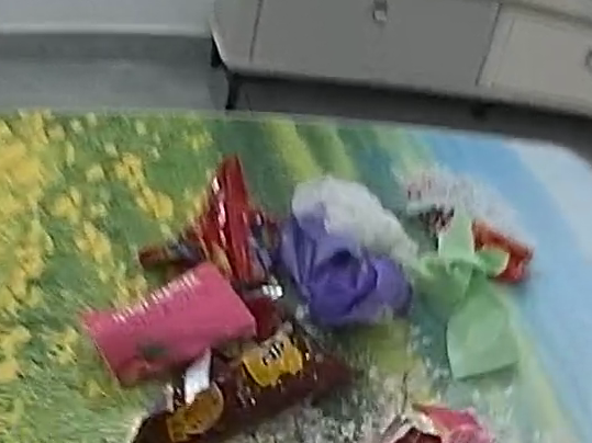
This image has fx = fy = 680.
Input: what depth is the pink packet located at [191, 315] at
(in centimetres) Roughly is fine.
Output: Approx. 31 cm
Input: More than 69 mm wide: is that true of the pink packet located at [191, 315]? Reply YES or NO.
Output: NO
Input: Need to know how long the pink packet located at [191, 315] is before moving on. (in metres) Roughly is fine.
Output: Approx. 0.07 m
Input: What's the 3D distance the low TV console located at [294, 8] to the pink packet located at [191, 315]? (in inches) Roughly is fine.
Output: Approx. 49 in
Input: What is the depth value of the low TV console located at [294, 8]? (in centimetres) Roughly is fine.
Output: Approx. 138 cm
